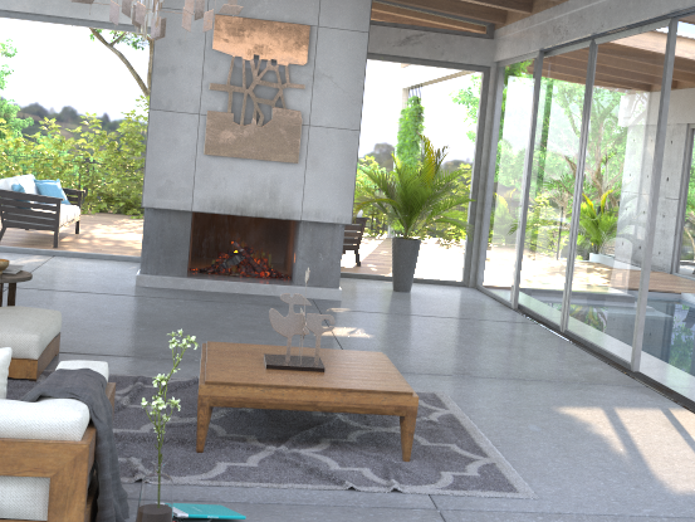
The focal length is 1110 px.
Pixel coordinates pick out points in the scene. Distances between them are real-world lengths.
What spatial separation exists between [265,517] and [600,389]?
386 cm

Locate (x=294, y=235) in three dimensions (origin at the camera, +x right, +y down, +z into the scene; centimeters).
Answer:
(-55, -27, 1183)

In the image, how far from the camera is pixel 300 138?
1105 centimetres

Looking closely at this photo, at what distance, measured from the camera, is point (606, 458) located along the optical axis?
19.1 feet

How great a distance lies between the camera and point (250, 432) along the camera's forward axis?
578cm

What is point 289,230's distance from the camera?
12651 mm

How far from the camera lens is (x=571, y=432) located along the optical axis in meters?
6.37

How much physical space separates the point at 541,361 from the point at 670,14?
9.26ft

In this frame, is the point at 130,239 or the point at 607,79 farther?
the point at 130,239

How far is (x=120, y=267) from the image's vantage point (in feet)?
40.8

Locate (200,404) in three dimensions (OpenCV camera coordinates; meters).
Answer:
(-0.68, 0.67, 5.28)

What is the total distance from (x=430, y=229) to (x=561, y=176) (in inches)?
76.6

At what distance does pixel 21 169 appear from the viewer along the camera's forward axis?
1288 cm

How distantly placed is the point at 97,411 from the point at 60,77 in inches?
369

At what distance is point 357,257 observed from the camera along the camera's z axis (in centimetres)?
1341

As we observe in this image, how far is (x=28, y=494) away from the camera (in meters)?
3.85

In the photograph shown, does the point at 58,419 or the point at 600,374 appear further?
the point at 600,374

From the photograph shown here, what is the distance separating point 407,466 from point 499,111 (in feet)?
27.1

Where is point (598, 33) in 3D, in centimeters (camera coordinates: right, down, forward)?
(221, -200, 964)

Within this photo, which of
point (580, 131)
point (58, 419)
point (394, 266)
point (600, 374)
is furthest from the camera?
point (394, 266)

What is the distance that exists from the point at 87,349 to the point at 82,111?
5.84 meters

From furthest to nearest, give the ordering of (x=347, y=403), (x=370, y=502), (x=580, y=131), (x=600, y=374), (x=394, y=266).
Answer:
(x=394, y=266), (x=580, y=131), (x=600, y=374), (x=347, y=403), (x=370, y=502)

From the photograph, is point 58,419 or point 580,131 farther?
point 580,131
